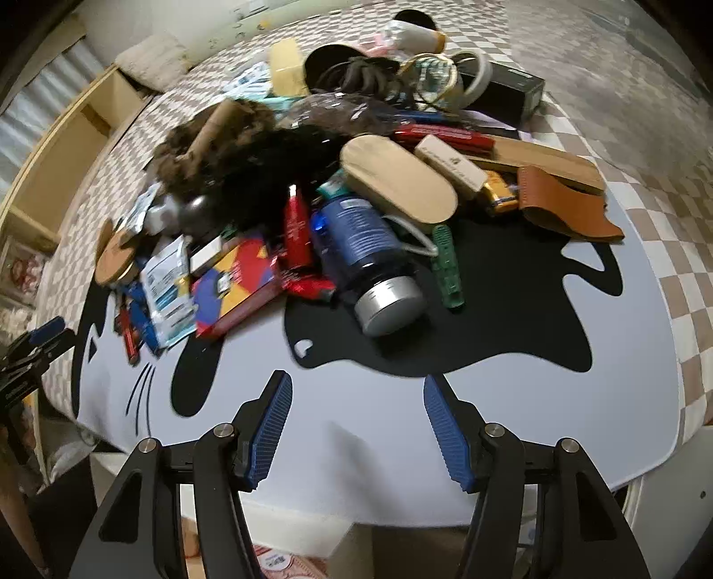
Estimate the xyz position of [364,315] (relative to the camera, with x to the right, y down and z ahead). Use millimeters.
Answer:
(3, 5, 153)

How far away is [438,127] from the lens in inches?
7.22

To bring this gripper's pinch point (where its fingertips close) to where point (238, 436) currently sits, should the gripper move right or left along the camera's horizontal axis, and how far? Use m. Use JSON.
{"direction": "left", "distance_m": 0.038}

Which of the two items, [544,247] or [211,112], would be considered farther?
[211,112]

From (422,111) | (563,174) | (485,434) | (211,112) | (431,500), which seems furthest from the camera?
(211,112)

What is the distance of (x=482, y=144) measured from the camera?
17.3cm

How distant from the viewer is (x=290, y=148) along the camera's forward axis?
0.601 ft

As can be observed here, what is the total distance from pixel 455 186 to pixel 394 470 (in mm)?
199

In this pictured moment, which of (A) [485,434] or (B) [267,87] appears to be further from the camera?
(B) [267,87]

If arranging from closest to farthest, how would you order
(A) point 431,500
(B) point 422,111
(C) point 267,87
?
1. (A) point 431,500
2. (B) point 422,111
3. (C) point 267,87

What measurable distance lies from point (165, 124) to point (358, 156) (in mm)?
740

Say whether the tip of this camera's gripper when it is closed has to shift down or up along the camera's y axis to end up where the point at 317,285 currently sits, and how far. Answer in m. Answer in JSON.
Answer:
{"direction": "up", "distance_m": 0.052}

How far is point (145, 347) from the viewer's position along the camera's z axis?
9.50 inches

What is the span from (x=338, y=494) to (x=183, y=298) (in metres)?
0.214

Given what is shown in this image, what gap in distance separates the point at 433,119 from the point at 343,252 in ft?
0.488

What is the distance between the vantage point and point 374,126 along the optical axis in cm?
17.1

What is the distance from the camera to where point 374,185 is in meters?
0.173

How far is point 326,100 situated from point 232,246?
0.475ft

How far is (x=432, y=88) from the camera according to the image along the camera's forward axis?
0.657 feet

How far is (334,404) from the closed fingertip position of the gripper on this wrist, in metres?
0.054

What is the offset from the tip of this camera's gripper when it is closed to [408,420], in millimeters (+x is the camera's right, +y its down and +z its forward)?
(29, 33, 28)

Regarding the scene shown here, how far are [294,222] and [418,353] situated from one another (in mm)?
138

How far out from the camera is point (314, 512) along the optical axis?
0.151m

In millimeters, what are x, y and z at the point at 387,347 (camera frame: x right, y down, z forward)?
(18, 26, 177)

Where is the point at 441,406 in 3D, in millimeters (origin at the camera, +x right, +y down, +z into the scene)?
(30, 36, 92)

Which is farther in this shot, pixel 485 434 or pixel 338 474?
pixel 338 474

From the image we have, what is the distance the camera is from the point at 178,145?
230mm
